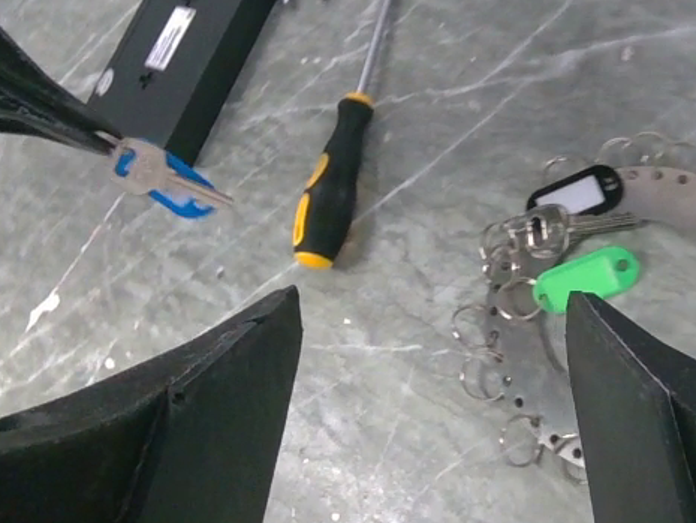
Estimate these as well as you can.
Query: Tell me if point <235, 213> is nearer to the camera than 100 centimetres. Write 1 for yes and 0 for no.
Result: 1
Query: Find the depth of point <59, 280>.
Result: 49.0 centimetres
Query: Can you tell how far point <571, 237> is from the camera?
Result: 29.6 centimetres
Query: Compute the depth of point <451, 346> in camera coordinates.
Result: 32.0 centimetres
